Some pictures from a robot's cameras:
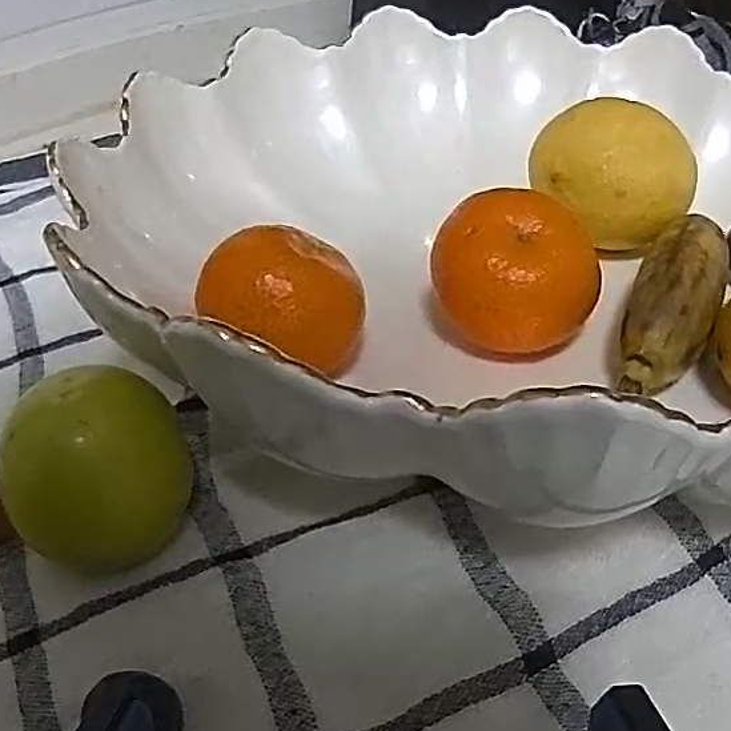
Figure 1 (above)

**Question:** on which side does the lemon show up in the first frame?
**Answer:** right

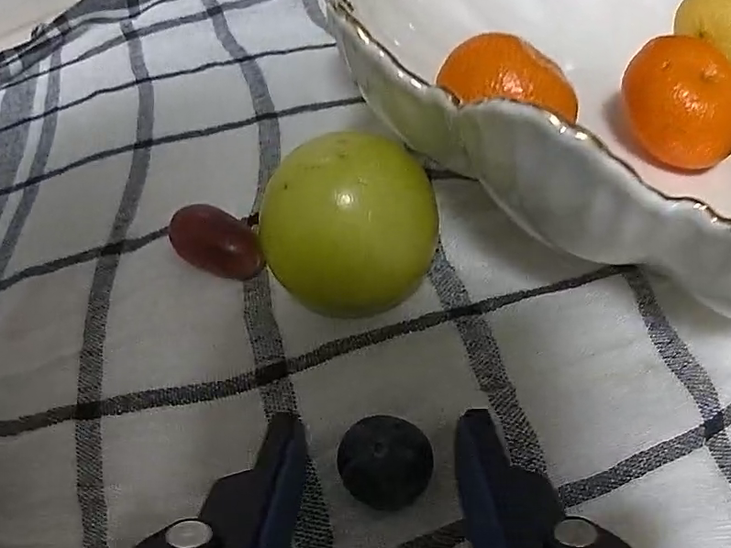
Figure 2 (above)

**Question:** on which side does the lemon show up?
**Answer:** right

